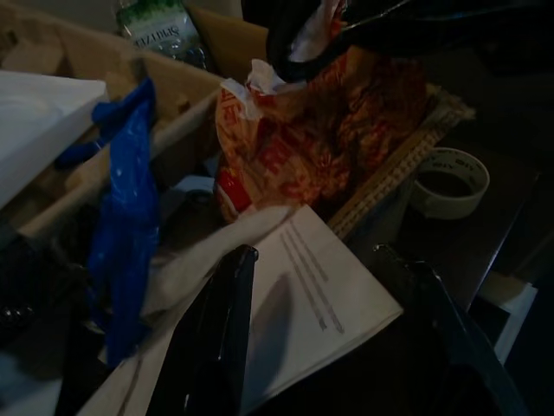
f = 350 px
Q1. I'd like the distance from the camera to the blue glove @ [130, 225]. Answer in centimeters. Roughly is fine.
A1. Approximately 15 cm.

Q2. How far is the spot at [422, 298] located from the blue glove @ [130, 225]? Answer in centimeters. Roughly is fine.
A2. Approximately 12 cm.

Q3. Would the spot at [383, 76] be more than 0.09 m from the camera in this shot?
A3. Yes.

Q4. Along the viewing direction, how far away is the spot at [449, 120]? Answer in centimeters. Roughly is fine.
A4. Approximately 22 cm.

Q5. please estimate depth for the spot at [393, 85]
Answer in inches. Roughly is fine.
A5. Approximately 8 in.

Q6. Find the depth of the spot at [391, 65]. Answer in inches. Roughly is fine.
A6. Approximately 8 in.

